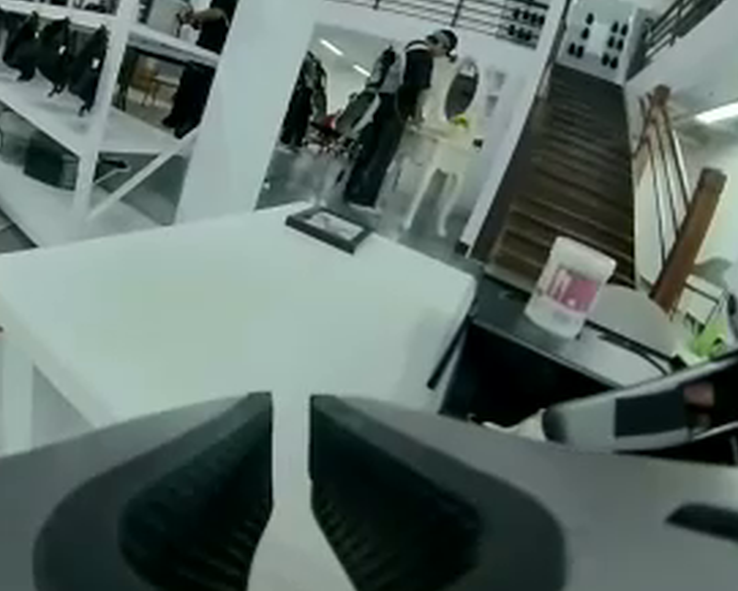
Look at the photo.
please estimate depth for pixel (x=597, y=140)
Roughly 4.449 m
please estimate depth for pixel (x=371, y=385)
Roughly 0.327 m
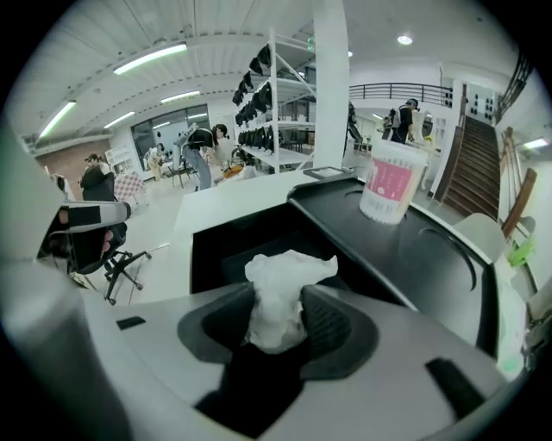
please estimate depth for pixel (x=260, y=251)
Roughly 0.178 m
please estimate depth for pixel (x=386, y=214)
Roughly 0.107 m
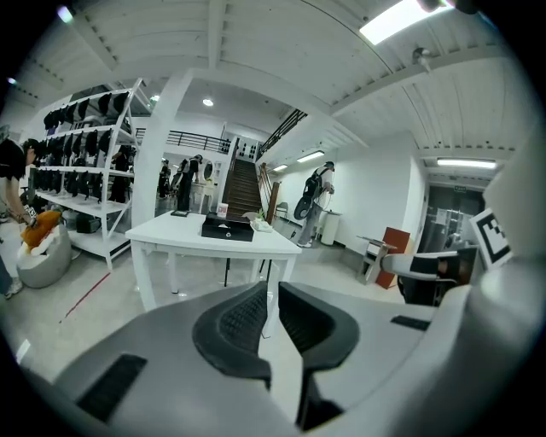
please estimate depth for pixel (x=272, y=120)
Roughly 6.010 m
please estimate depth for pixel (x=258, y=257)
Roughly 0.597 m
